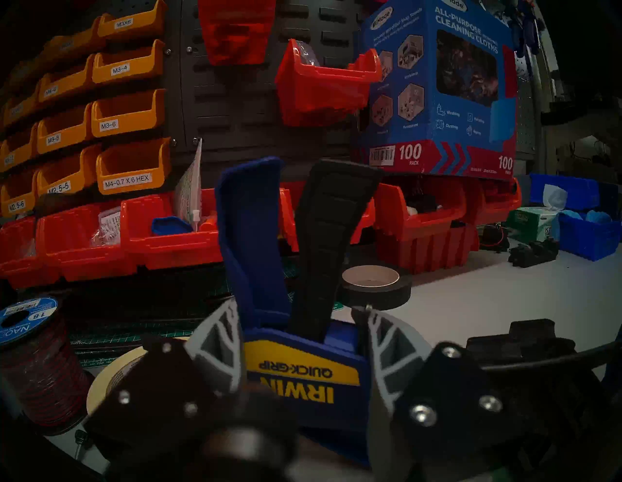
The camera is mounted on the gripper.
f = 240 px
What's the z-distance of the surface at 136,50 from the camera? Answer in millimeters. about 284 millimeters
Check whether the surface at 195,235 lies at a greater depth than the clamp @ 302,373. yes
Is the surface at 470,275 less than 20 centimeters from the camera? no
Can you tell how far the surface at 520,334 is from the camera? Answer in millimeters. about 136 millimeters
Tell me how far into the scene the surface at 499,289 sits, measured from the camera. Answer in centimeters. about 30.6 centimeters
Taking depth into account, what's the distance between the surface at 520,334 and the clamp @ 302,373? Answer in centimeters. about 15.1 centimeters
